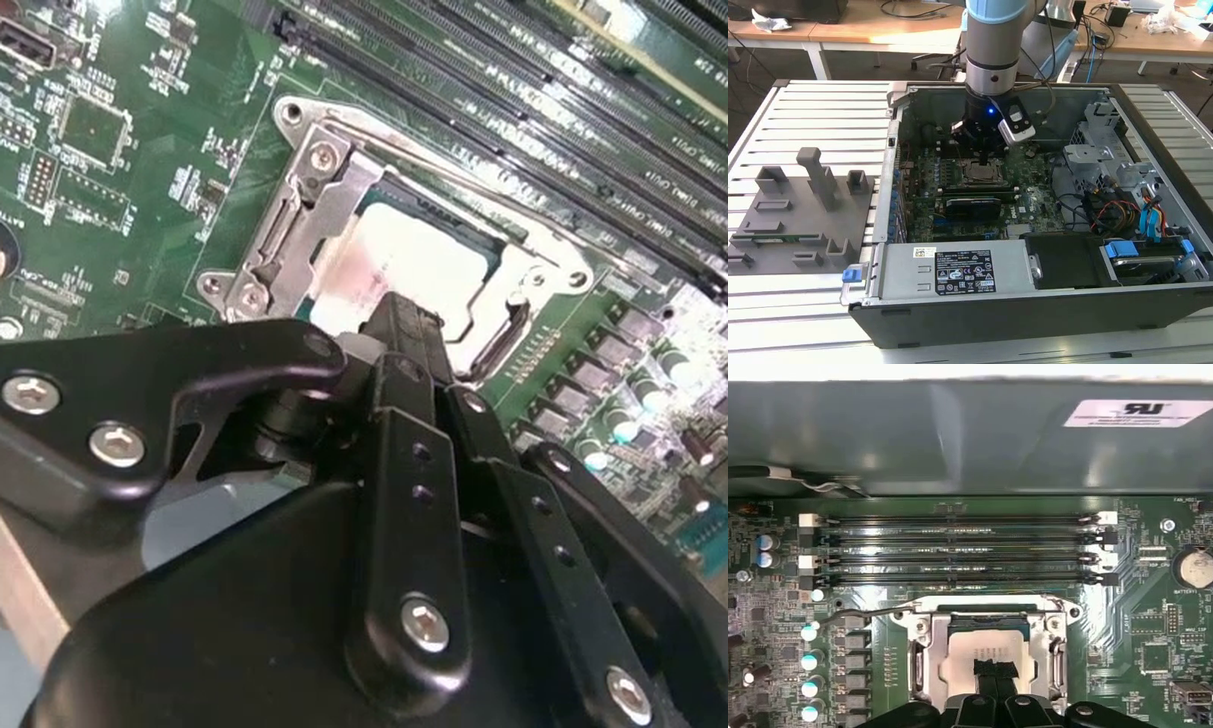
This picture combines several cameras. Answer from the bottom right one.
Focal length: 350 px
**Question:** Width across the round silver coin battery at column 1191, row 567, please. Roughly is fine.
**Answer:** About 2 cm.

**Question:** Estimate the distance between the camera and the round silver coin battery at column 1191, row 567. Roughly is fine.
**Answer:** About 19 cm.

